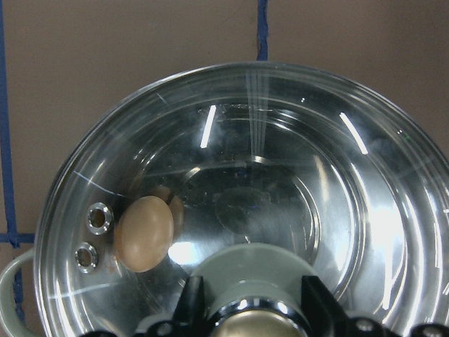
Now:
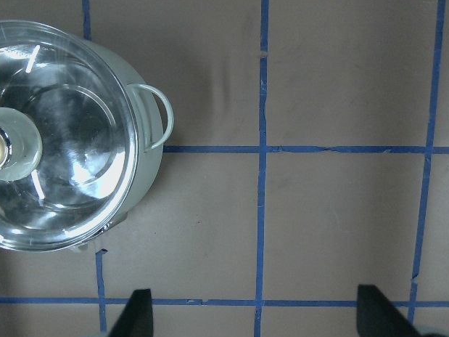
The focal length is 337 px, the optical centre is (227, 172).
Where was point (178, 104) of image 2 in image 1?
hidden
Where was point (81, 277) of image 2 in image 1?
out of view
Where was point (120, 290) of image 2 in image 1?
out of view
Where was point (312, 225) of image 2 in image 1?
out of view
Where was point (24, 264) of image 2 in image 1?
out of view
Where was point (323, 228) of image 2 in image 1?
out of view
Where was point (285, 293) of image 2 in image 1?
out of view
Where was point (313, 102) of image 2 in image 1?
out of view
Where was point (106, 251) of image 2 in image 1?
out of view
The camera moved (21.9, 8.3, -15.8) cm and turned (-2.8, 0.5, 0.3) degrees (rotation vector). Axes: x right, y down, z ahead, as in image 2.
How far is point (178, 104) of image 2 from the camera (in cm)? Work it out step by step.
In image 1: hidden, so can't triangulate
Estimated depth ≈ 47.6 cm
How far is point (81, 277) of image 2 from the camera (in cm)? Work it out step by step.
In image 1: out of view, so can't triangulate
Estimated depth ≈ 52.2 cm
